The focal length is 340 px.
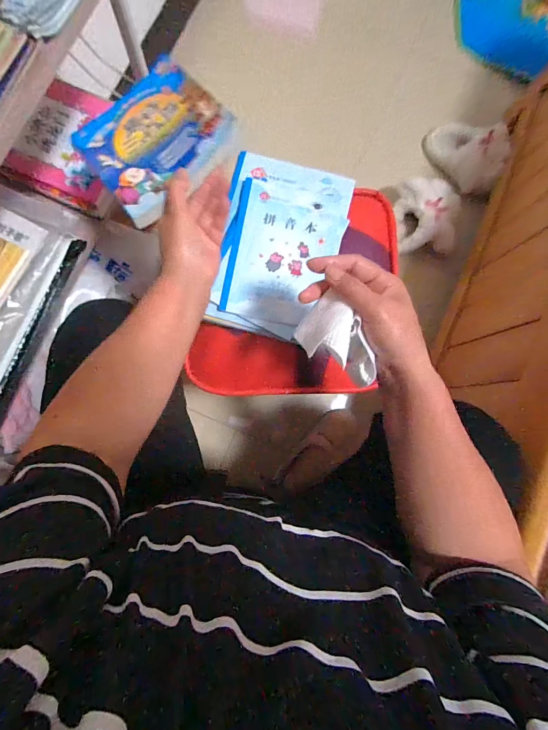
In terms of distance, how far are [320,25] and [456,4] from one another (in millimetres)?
457

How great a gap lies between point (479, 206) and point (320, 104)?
2.718 feet

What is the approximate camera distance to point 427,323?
90.5cm

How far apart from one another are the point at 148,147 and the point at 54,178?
260 millimetres

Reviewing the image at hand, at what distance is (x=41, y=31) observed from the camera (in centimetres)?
35.8

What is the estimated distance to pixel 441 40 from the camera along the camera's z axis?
4.040 ft

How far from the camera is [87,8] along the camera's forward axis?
1.290ft

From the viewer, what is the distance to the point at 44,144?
54.9 centimetres

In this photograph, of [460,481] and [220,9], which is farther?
[220,9]

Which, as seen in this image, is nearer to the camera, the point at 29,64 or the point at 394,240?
the point at 29,64

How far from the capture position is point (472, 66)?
3.872ft

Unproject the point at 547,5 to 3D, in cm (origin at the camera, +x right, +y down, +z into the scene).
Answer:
(88.8, -117.6, 115.6)

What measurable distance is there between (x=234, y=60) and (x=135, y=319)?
1.418 meters

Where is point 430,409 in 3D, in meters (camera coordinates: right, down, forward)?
(0.143, 0.041, 0.323)

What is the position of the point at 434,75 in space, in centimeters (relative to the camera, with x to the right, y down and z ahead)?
(56.9, -103.5, 125.0)

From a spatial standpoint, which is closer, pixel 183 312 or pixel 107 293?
pixel 183 312

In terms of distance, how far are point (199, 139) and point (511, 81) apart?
4.121ft

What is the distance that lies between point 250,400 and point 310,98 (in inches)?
49.30

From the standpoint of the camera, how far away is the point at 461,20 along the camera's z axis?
3.950ft

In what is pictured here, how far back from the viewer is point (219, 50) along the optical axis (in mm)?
1220

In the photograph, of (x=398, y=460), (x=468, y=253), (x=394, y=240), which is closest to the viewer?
(x=398, y=460)

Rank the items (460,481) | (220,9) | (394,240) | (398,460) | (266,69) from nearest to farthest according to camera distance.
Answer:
(460,481) → (398,460) → (394,240) → (220,9) → (266,69)

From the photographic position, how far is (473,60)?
46.32 inches
